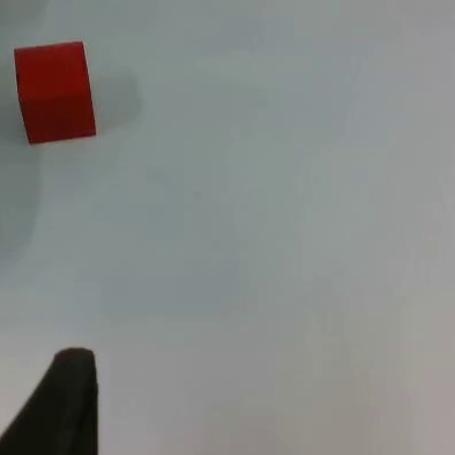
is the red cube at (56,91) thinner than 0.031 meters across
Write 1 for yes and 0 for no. 0
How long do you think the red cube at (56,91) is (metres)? 0.067 meters
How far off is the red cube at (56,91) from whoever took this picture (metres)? 0.470 meters
